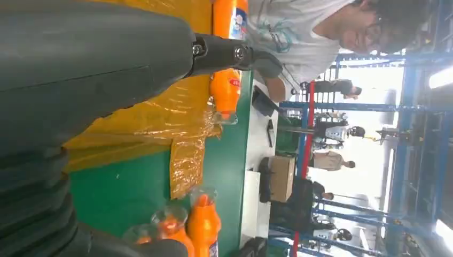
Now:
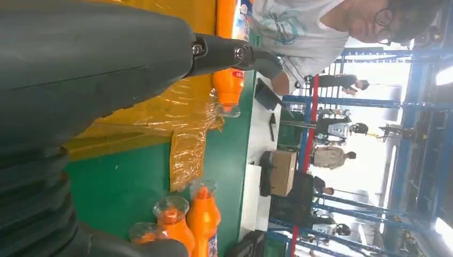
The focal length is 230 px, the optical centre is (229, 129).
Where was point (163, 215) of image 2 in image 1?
[161, 225]
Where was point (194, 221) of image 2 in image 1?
[195, 229]
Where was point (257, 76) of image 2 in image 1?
[254, 84]
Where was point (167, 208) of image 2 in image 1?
[165, 218]
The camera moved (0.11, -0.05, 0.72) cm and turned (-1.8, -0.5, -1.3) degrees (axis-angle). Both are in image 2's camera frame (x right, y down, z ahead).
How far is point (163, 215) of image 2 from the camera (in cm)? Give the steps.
Match in image 1: (161, 225)
Lens distortion: small
Corrected for the turn = (161, 225) rotated by (1.8, 0.5, 1.3) degrees = (162, 215)
Disparity in x = 162 - 163 = -1 px, too small to triangulate
Depth by eye ≈ 36.3 cm
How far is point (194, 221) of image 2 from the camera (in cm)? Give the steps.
Match in image 1: (195, 229)
Lens distortion: small
Corrected for the turn = (195, 229) rotated by (1.8, 0.5, 1.3) degrees = (195, 220)
Disparity in x = 195 - 194 = 1 px, too small to triangulate
Depth by eye ≈ 44.8 cm
